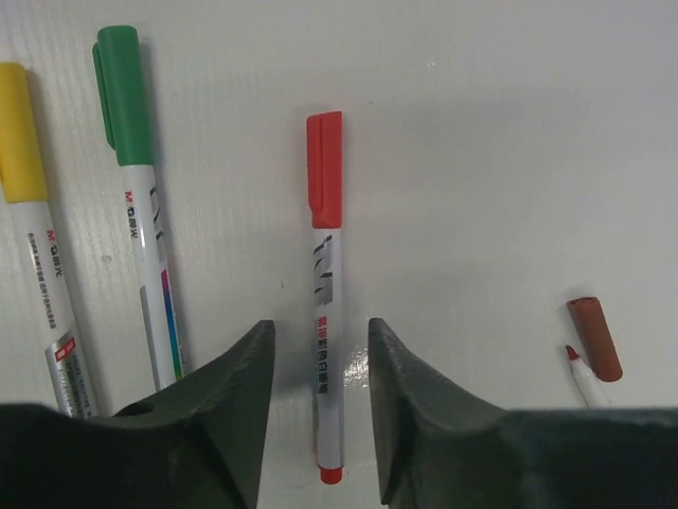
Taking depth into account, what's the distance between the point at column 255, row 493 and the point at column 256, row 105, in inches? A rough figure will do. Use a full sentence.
In the real scene, the point at column 255, row 493 and the point at column 256, row 105 are separated by 5 in, point to point.
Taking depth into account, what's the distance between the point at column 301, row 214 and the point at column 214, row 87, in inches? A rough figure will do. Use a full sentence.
In the real scene, the point at column 301, row 214 and the point at column 214, row 87 are separated by 2 in, point to point.
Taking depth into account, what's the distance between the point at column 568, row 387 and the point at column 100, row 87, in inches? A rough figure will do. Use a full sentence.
In the real scene, the point at column 568, row 387 and the point at column 100, row 87 are separated by 9 in, point to point.
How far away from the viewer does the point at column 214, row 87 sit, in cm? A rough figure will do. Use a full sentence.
The range from the camera to the point at column 214, row 87 is 14 cm.
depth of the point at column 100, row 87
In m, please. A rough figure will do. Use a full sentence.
Measured from the camera, the point at column 100, row 87 is 0.13 m away.
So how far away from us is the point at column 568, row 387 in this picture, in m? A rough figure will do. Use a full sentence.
Measured from the camera, the point at column 568, row 387 is 0.19 m away.
